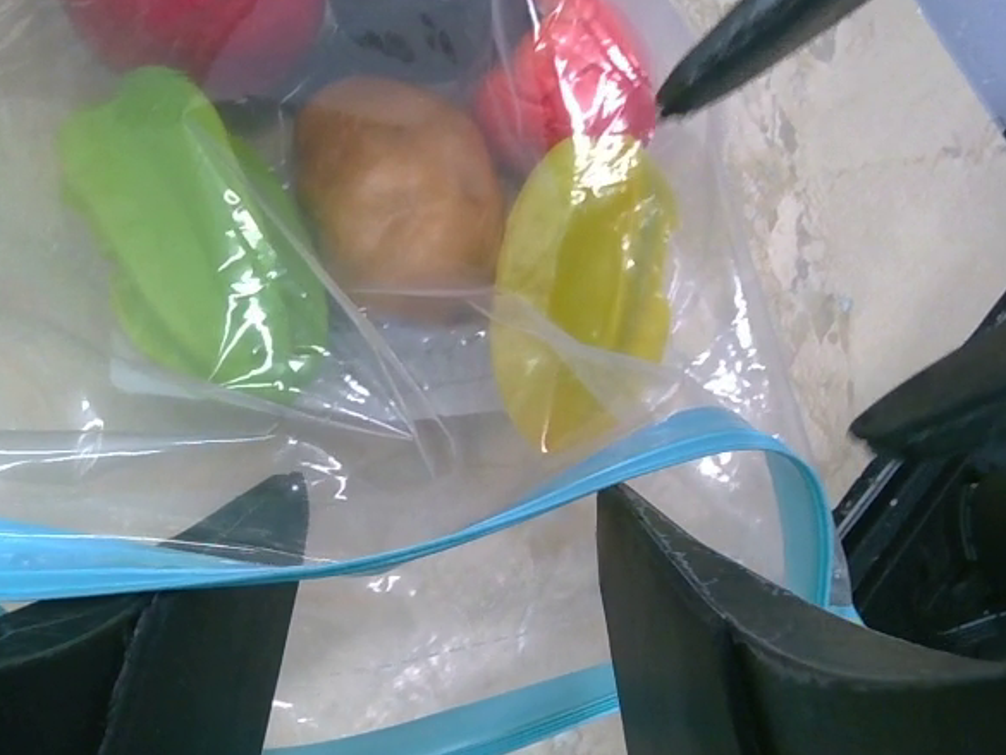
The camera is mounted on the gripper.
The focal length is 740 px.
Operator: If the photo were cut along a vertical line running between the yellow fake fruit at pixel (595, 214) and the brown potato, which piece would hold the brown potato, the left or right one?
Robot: left
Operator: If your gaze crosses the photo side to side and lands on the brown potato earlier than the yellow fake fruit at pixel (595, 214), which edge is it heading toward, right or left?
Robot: right
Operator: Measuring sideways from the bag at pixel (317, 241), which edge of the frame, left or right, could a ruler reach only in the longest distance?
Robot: right
